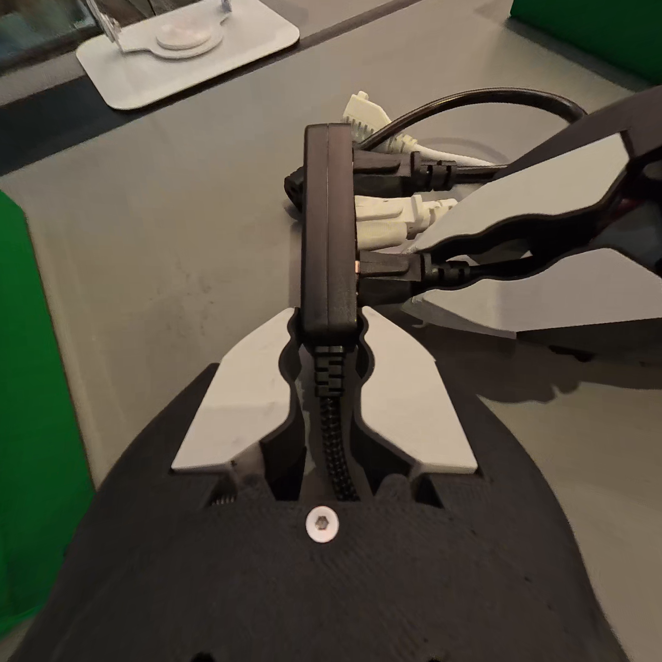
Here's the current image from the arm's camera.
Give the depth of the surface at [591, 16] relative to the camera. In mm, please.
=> Maybe 264 millimetres.
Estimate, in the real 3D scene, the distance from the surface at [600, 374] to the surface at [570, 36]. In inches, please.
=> Straight line: 14.2 inches.
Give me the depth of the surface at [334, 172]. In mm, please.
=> 133 millimetres.
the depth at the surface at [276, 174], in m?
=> 0.234 metres or so.
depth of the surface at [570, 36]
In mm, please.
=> Depth: 284 millimetres.
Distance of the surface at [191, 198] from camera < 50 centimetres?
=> Yes.
